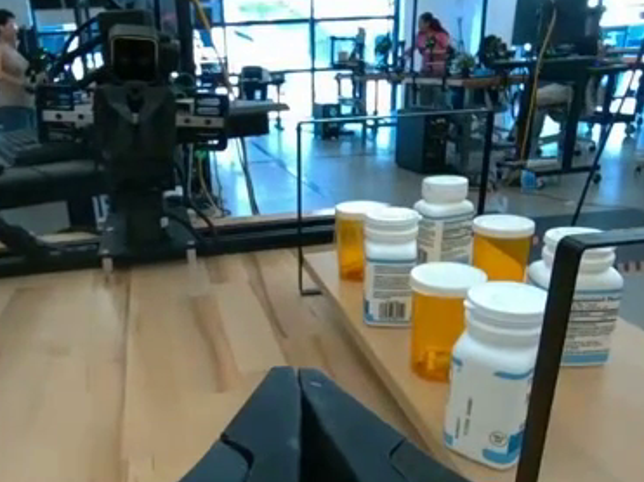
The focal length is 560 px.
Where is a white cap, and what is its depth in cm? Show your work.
Location: (443, 280)
Edge pixels: (412, 280), (486, 280)
Apparent size = 486 - 412 = 74 px
Actual size ≈ 4.3 cm
Distance = focal length * actual size / apparent size = 560 * 4.3 / 74 = 32.5 cm
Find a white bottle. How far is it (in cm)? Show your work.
Location: (497, 347)
Edge pixels: (477, 460), (506, 283)
Apparent size = sqrt((506 - 477)^2 + (460 - 283)^2) = 179 px
Actual size ≈ 8.9 cm
Distance = focal length * actual size / apparent size = 560 * 8.9 / 179 = 27.8 cm
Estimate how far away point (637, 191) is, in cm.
345.4
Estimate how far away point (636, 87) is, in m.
3.92
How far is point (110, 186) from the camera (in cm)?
69.8
